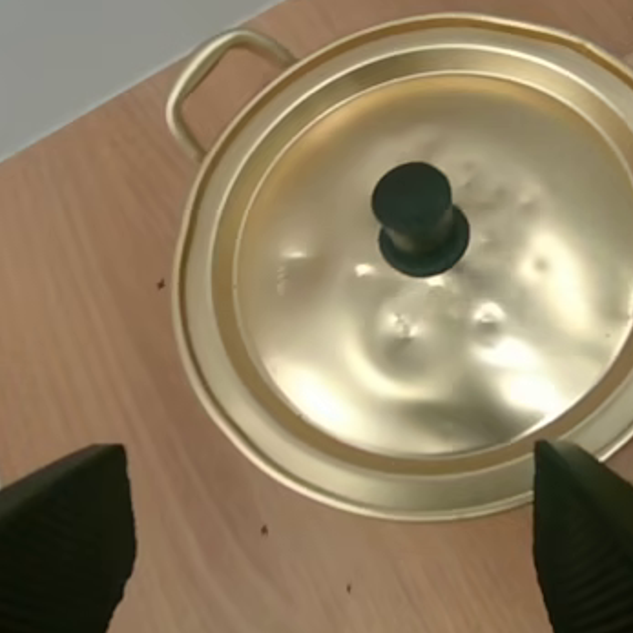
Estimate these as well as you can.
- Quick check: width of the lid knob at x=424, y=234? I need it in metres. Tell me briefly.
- The estimated width of the lid knob at x=424, y=234 is 0.023 m.
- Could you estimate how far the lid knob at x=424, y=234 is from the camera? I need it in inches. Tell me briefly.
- Looking through the camera, the lid knob at x=424, y=234 is about 7.8 in away.
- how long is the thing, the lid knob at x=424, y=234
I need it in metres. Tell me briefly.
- The estimated length of the lid knob at x=424, y=234 is 0.034 m.
